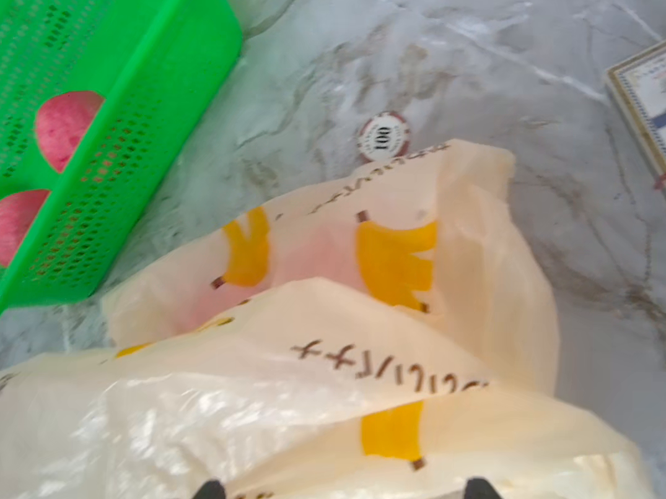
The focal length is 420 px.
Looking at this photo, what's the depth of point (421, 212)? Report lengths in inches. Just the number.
8.0
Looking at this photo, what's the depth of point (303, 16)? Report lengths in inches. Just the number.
15.2
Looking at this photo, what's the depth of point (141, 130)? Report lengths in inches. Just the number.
13.9
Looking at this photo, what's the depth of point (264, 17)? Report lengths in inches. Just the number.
16.0
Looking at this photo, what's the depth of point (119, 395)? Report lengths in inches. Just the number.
6.2
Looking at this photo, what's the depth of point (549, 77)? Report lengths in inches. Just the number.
10.9
